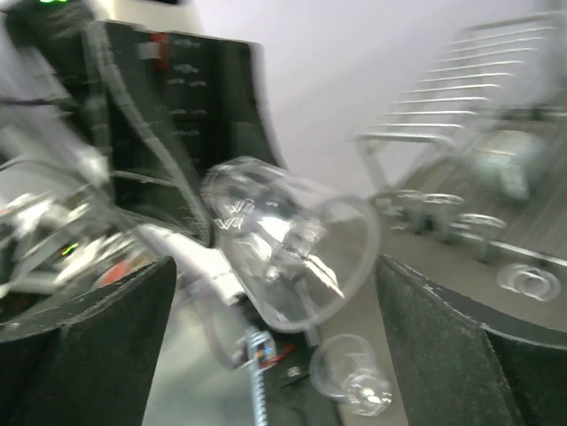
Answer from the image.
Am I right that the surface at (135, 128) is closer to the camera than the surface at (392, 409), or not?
Yes.
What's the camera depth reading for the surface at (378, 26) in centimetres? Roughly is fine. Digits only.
68
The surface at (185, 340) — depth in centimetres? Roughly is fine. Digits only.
77
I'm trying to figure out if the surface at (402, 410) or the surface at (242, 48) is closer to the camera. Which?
surface at (242, 48)
